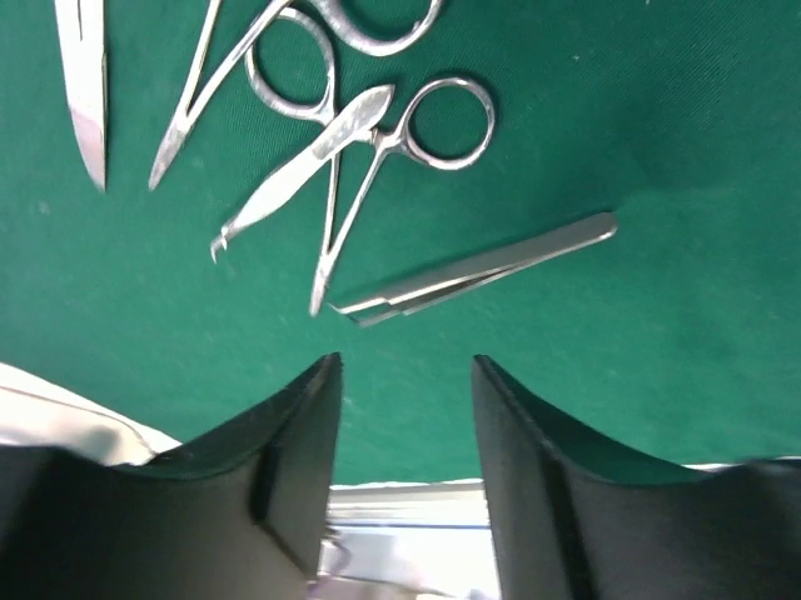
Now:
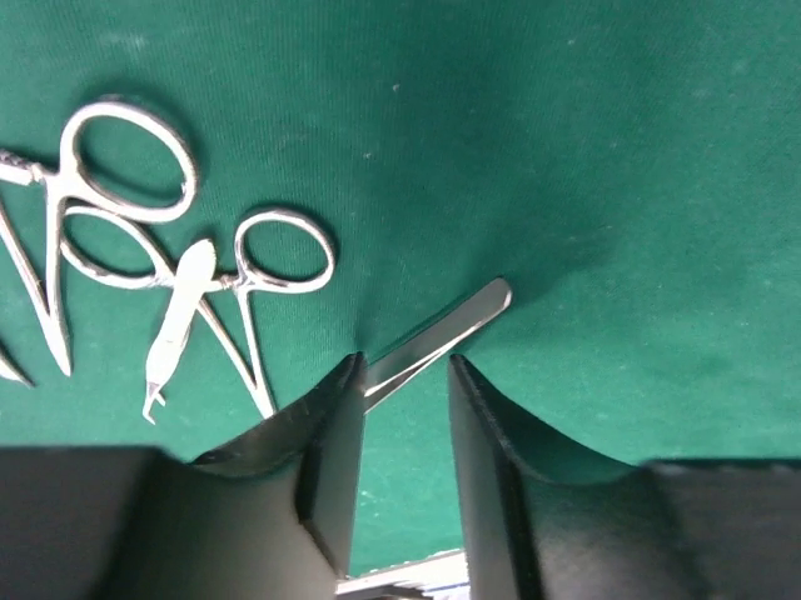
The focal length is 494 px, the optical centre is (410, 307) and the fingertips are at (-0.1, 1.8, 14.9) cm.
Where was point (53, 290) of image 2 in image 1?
[211, 91]
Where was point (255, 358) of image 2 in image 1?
[348, 223]
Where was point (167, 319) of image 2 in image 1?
[297, 158]
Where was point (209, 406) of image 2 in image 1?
[266, 263]
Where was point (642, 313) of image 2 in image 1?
[706, 280]
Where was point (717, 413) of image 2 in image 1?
[698, 399]
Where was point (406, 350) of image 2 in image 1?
[485, 260]
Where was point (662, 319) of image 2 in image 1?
[717, 291]
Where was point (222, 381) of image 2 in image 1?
[297, 239]
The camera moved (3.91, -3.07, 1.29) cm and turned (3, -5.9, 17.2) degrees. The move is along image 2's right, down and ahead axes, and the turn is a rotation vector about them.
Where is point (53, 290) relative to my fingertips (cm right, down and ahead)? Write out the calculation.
Match in image 1: (211, 91)
Lens distortion: small
Without the rotation = (211, 91) rotated by (-3, 5.9, -17.2) degrees = (223, 185)
Disparity in x = 223 − 53 = 170 px
Pixels from centre = 223 − 410 = -187 px
Depth = (focal length × move right − pixels from centre × move ahead) / disparity = (494 × 3.91 − (-187) × 1.29) / 170 = (1931.54 − (-241.23)) / 170 = 2172.77 / 170 = 12.8 cm
Right of the camera ≈ -9.4 cm
Down from the camera ≈ -0.5 cm
Offset = (right, down, depth) − fingertips = (-9.4, -0.5, 12.8) − (-0.1, 1.8, 14.9) = (-9.3, -2.3, -2.1) cm
Would closing now pinch that exact spot? no
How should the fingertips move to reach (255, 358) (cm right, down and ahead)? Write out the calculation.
Match in image 1: (348, 223)
Lens distortion: small
Without the rotation = (348, 223) rotated by (-3, 5.9, -17.2) degrees = (381, 264)
Disparity in x = 381 − 255 = 126 px
Pixels from centre = 381 − 410 = -29 px
Depth = (focal length × move right − pixels from centre × move ahead) / disparity = (494 × 3.91 − (-29) × 1.29) / 126 = (1931.54 − (-37.41)) / 126 = 1968.95 / 126 = 15.6 cm
Right of the camera = (x − centre x) × depth / focal length = (255 − 410) × 15.6 / 494 = -4.9 cm
Down from the camera = (y − centre y) × depth / focal length = (358 − 307) × 15.6 / 494 = 1.6 cm
Offset = (right, down, depth) − fingertips = (-4.9, 1.6, 15.6) − (-0.1, 1.8, 14.9) = (-4.8, -0.2, 0.7) cm
Would closing now pinch that exact spot? maybe
